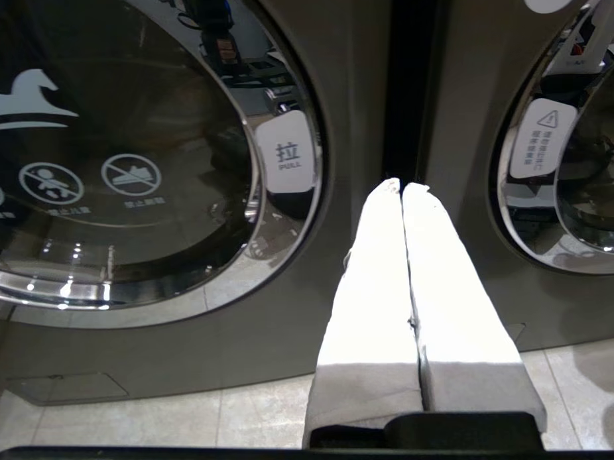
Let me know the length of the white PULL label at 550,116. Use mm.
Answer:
Around 90 millimetres long.
